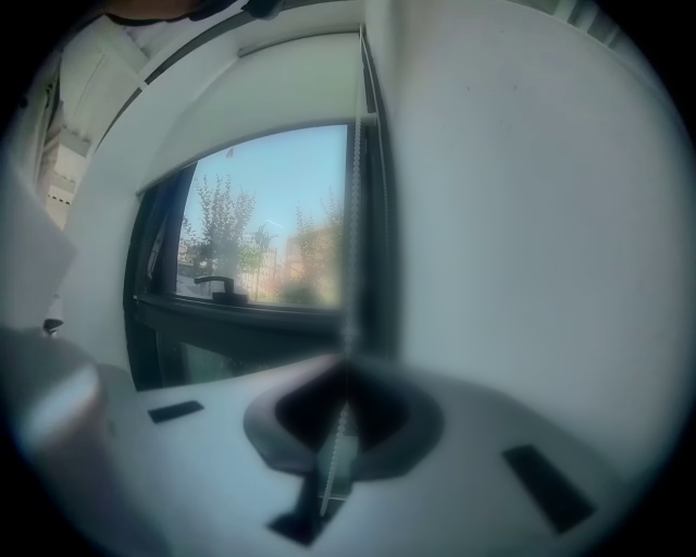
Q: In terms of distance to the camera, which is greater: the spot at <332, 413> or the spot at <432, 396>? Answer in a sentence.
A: The spot at <332, 413> is further away.
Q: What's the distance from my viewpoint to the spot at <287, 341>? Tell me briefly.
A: 10.1 inches, roughly.
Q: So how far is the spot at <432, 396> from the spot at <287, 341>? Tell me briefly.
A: Best guess: 9.8 inches.
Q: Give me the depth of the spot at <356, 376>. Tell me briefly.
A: 3.6 inches, roughly.
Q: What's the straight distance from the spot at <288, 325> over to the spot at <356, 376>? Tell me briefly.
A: 7.3 inches or so.
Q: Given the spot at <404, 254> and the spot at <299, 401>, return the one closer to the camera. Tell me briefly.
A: Closer: the spot at <299, 401>
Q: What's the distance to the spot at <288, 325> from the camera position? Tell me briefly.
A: Depth: 9.7 inches.
